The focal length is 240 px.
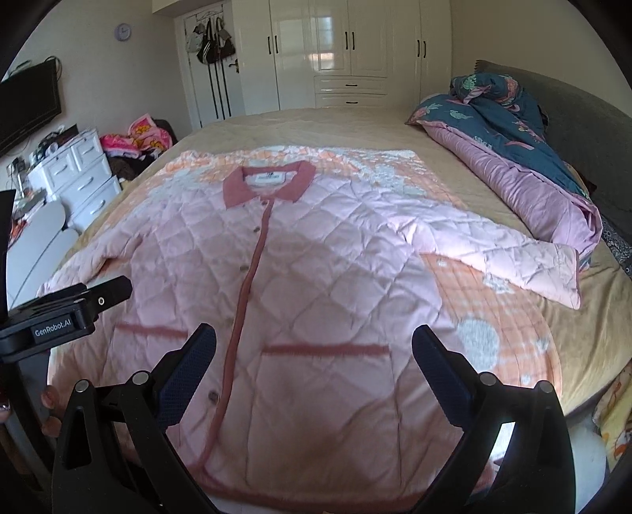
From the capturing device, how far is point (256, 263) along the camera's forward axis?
36.7cm

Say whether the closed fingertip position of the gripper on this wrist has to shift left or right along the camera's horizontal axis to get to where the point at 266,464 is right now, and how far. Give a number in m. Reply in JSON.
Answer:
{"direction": "left", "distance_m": 0.046}

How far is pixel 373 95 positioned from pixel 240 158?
7.279 ft

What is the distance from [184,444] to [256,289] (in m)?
0.225

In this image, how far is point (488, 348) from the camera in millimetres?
242

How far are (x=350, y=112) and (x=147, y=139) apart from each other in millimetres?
1781

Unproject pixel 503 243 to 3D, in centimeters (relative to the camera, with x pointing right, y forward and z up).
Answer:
(36.1, 35.9, 3.1)

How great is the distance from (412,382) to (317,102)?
107.87 inches

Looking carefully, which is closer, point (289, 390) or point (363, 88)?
point (289, 390)

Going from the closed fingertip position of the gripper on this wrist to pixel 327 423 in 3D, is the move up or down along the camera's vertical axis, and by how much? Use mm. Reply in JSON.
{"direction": "down", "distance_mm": 119}

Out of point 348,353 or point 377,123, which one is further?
point 377,123

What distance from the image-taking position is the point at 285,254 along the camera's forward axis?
14.93 inches

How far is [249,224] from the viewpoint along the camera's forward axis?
447 mm

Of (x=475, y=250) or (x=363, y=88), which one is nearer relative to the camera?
(x=475, y=250)

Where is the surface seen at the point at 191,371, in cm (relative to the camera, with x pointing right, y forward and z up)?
(-4.9, 8.0, -4.4)

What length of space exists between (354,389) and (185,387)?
18.7cm

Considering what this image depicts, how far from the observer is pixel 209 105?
2617 millimetres

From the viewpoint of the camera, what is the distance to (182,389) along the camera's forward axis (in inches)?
2.78

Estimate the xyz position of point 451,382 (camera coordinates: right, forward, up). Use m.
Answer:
(0.048, 0.067, -0.043)

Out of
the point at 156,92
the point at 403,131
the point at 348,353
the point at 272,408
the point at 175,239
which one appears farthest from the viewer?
the point at 156,92

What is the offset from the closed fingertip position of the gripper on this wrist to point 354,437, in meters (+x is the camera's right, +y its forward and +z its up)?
(0.035, 0.047, -0.126)

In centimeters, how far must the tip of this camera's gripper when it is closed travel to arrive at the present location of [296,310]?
17.0

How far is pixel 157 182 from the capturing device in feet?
2.303

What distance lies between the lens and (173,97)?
7.204 ft

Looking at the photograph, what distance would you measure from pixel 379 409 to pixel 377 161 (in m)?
0.685

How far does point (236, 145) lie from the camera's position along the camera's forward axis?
923 mm

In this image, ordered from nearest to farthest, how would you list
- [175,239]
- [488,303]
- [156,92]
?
[488,303], [175,239], [156,92]
